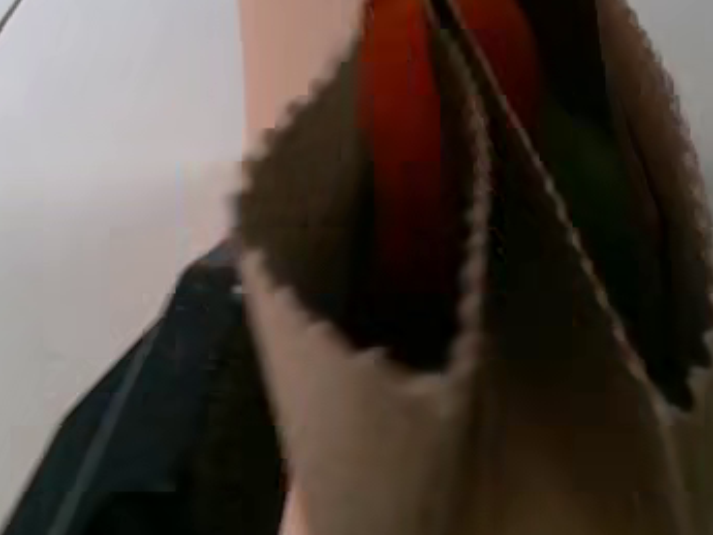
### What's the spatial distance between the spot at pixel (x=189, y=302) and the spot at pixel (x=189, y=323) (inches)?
0.1

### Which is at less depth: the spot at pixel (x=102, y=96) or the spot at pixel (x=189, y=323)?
spot at pixel (x=189, y=323)

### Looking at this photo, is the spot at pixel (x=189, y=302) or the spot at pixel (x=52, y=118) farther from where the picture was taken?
spot at pixel (x=52, y=118)

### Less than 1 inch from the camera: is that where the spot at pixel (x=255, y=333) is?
No.

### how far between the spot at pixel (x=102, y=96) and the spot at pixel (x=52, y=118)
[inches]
0.7

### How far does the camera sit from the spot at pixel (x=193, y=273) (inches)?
3.0

